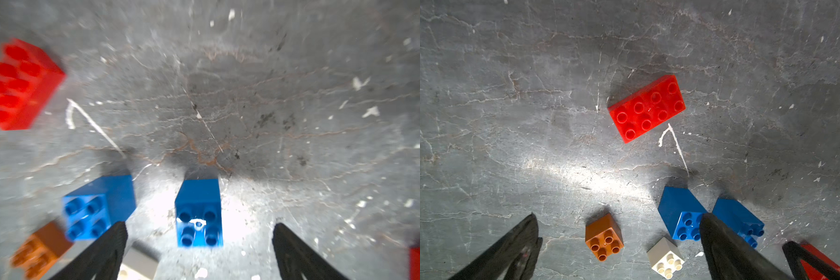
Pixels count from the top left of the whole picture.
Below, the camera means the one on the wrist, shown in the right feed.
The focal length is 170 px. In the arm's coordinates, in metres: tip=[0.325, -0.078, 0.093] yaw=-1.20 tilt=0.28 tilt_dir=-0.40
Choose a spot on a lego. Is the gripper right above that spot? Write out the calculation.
Lego: at (646, 109)
Where the gripper would land: (605, 162)
Error right in the picture ≈ 0.035 m
Error up in the picture ≈ 0.053 m
Picture right, in the arm's axes = (cos(yaw), sin(yaw)) = (cos(-1.20), sin(-1.20)) = (0.362, -0.932)
Picture up, in the arm's axes = (-sin(yaw), cos(yaw)) = (0.932, 0.362)
Move = error right · picture right + error up · picture up = 0.035 · (0.362, -0.932) + 0.053 · (0.932, 0.362) = (0.062, -0.013) m
Goal = tip + move = (0.325, -0.078) + (0.062, -0.013) = (0.387, -0.091) m
Length of the move = √(0.062² + (-0.013)²) = 0.063 m
Lined up (within 0.02 m)? 0.063 ≥ 0.02, so no
